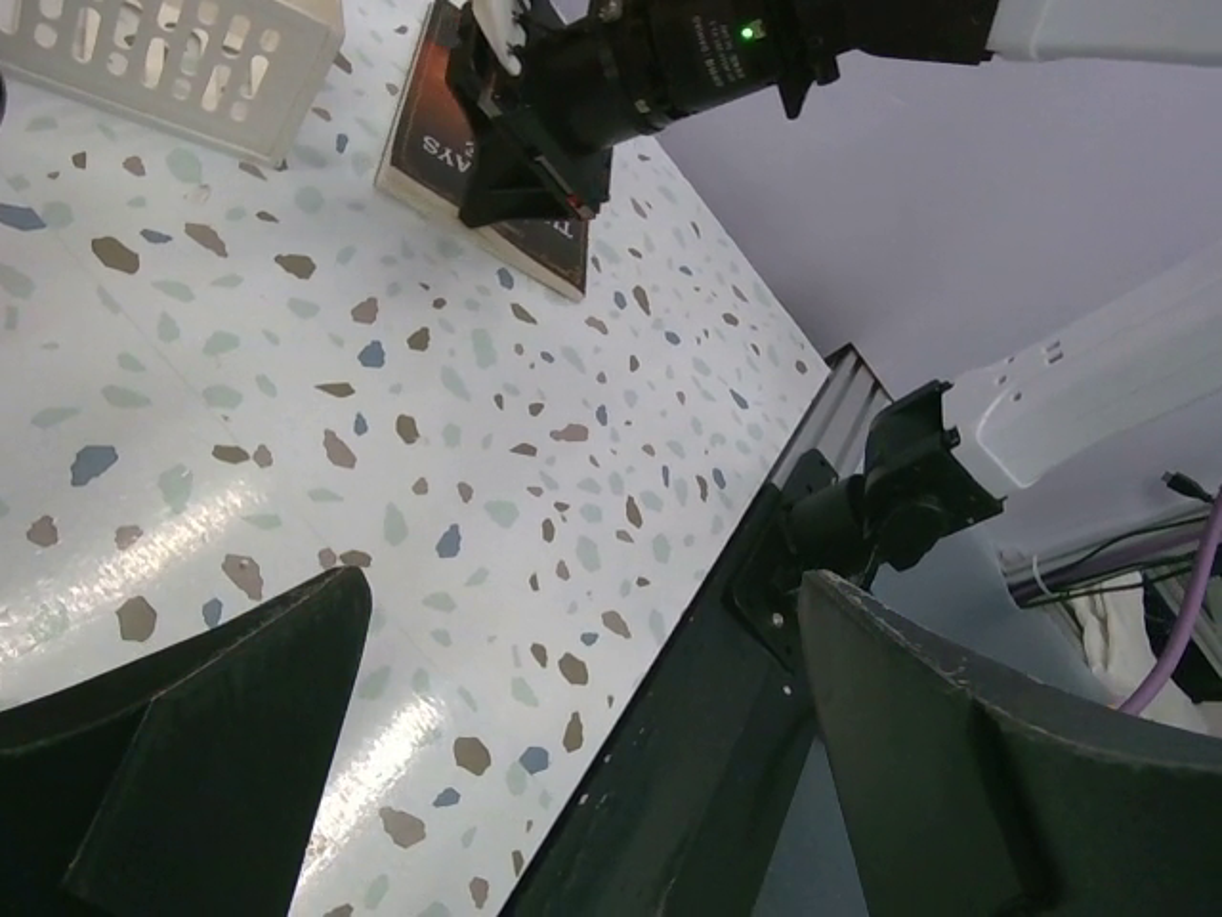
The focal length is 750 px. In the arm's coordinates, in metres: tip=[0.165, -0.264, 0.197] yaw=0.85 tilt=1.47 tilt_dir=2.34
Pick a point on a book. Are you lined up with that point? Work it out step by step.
Book: pixel (426, 161)
Where the gripper would land if lowered straight down: (282, 759)
Error right in the image: about -0.003 m
Error up in the image: about 0.337 m
Image right, in the arm's axes = (cos(yaw), sin(yaw)) = (cos(0.85), sin(0.85)) = (0.660, 0.751)
Image up, in the arm's axes = (-sin(yaw), cos(yaw)) = (-0.751, 0.660)
Move = error right * image right + error up * image up = -0.003 * (0.660, 0.751) + 0.337 * (-0.751, 0.660) = (-0.255, 0.220) m
New position = tip + move = (0.165, -0.264) + (-0.255, 0.220) = (-0.090, -0.044) m
Distance to move = sqrt((-0.255)^2 + 0.220^2) = 0.337 m
Lined up (within 0.02 m)? 0.337 >= 0.02, so no
